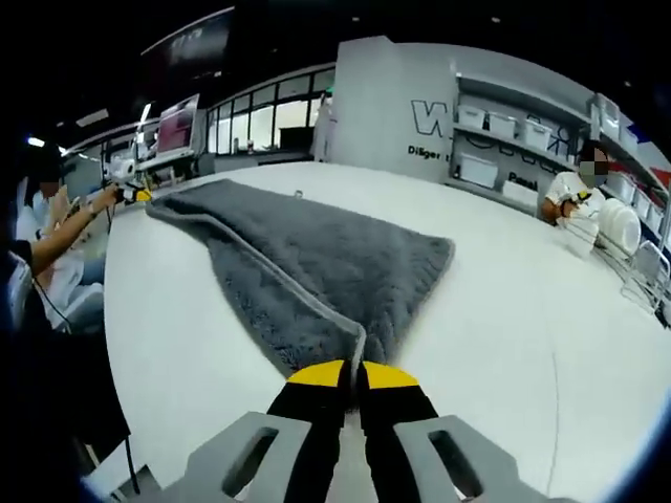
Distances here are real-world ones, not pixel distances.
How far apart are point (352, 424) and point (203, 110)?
25.949 ft

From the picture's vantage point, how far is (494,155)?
6.314ft

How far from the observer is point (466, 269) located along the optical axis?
0.836 ft

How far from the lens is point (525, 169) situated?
5.758ft

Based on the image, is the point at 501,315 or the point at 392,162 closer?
the point at 501,315

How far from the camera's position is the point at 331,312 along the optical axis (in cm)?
15.7

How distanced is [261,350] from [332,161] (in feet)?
10.180

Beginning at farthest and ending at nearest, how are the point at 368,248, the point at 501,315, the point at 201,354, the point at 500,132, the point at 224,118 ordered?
1. the point at 224,118
2. the point at 500,132
3. the point at 368,248
4. the point at 501,315
5. the point at 201,354

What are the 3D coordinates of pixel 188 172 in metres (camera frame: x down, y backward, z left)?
(-0.421, -0.781, 0.752)

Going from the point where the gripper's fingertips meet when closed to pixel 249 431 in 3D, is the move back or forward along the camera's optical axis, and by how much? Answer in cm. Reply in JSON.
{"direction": "back", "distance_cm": 7.3}

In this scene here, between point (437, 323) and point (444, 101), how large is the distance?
9.426 ft

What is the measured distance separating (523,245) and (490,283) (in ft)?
0.876

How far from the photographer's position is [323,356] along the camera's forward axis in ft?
0.403

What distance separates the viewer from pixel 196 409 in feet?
0.280

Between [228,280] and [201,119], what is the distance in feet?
25.133

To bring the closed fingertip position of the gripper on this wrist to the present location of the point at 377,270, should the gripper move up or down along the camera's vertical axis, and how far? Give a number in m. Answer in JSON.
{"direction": "up", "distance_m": 0.047}

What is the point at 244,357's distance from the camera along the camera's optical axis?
0.415 feet

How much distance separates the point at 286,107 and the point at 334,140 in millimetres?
2107

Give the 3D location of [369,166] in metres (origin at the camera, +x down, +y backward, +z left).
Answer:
(-1.271, -2.747, -0.282)

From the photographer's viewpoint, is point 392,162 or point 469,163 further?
point 392,162

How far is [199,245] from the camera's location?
0.252 meters

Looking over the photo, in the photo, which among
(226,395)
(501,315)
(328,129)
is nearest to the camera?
(226,395)

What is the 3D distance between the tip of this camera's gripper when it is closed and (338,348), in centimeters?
1.8

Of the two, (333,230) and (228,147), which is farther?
(228,147)

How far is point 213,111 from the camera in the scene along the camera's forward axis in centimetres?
473.6

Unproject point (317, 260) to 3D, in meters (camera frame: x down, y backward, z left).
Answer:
(-0.002, -0.232, 0.033)

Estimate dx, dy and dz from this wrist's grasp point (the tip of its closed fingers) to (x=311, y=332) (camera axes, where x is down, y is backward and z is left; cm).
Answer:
(-0.9, -1.2, 3.5)
